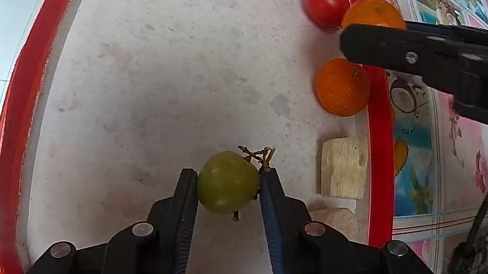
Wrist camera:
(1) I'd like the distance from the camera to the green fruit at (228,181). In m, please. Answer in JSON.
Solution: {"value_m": 0.107}
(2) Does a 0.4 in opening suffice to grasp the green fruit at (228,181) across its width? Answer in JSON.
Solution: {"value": false}
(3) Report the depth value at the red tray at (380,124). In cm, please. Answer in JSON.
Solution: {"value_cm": 15.7}
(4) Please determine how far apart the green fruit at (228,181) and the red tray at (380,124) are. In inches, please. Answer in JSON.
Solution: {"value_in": 4.4}
